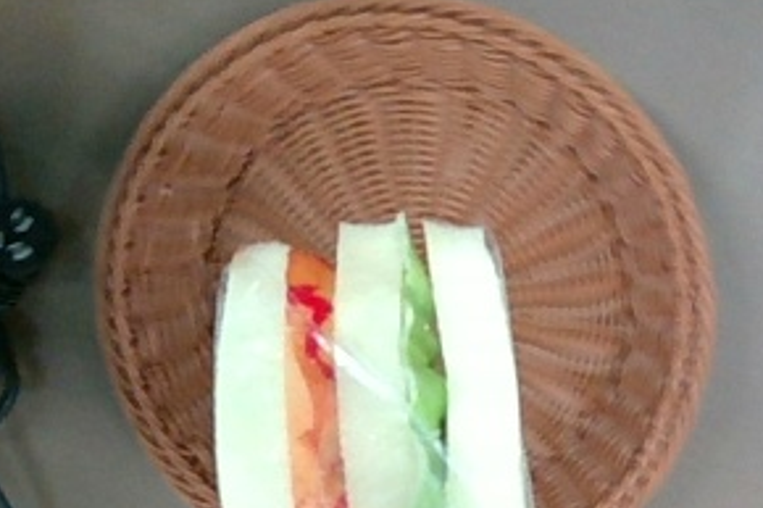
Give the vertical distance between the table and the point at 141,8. 0.0 cm
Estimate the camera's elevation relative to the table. 52.7 cm
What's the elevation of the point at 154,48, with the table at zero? 0.0 cm
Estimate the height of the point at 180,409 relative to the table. 3.4 cm
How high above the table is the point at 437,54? 2.9 cm
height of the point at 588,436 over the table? 2.3 cm
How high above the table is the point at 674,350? 4.7 cm
